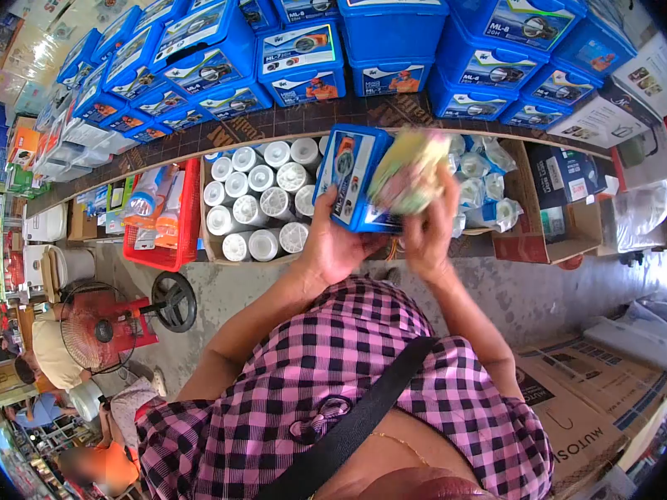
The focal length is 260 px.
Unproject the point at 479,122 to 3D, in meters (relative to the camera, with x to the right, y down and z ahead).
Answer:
(0.239, -0.205, 0.330)

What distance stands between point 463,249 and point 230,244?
1170 mm

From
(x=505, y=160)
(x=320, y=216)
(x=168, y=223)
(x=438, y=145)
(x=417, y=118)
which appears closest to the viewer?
(x=438, y=145)

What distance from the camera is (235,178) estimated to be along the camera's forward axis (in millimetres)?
607

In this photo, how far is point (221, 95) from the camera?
306mm

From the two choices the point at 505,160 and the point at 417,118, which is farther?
the point at 505,160

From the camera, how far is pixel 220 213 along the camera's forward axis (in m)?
0.625

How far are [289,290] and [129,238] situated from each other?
0.693m

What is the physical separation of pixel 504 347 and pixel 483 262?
1.141 m

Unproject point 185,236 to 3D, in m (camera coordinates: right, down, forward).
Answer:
(-0.397, -0.034, 0.606)

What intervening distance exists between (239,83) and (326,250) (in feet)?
0.879

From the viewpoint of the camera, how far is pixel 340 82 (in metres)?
0.315

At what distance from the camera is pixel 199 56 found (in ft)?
0.690

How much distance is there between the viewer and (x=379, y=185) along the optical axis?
23.5 cm

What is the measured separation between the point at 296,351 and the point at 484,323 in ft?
0.963

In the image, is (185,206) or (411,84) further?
(185,206)

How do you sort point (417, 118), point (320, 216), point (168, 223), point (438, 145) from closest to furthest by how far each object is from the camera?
1. point (438, 145)
2. point (320, 216)
3. point (417, 118)
4. point (168, 223)

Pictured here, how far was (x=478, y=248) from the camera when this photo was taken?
1270 millimetres

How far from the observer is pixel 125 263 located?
1.710 metres

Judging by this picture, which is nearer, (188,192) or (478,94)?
(478,94)

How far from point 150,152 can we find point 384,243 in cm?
50.9

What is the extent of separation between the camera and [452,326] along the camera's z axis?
352 mm

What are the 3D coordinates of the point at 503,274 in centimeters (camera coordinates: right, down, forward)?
(103.9, 15.4, 131.0)
